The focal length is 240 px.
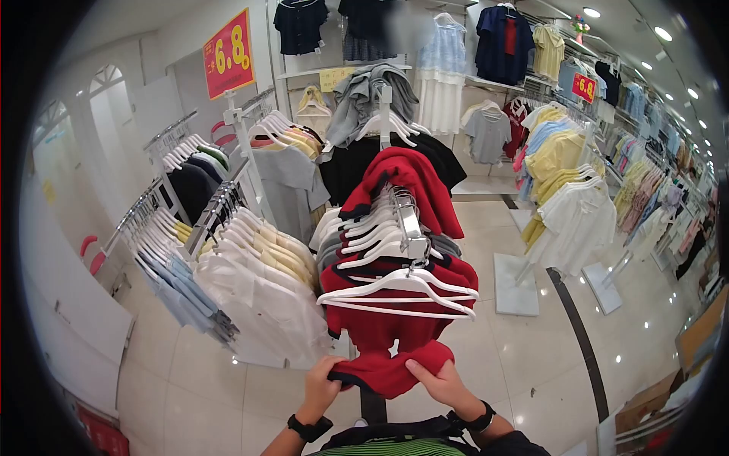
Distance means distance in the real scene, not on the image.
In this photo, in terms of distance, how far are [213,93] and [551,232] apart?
1.587 m

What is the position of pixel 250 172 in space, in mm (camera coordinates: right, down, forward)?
(-419, -168, 677)

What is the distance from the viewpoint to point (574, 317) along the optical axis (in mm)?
1334

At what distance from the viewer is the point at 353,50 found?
147.7cm

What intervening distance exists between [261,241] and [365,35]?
1.762m

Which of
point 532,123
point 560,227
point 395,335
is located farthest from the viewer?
point 532,123

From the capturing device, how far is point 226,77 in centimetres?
45.0

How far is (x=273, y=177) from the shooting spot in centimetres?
83.8

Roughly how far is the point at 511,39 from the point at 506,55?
194 mm

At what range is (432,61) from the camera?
5.132 ft

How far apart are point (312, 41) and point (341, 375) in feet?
6.877

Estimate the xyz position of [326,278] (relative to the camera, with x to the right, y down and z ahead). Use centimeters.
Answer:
(-13.1, 13.9, 58.0)

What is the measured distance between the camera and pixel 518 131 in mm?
1915

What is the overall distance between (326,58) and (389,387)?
244.6cm

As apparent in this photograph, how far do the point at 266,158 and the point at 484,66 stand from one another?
6.605 ft

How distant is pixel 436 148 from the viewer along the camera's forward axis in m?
0.728

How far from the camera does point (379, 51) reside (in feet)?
5.043

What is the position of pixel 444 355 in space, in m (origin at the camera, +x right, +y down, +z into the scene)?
(0.088, 0.176, 0.271)

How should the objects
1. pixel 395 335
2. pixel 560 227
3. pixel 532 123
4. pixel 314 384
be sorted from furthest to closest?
pixel 532 123
pixel 560 227
pixel 395 335
pixel 314 384

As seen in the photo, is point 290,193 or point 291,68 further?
point 291,68

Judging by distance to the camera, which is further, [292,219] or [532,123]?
[532,123]

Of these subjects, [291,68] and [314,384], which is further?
[291,68]

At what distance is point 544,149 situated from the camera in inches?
41.61
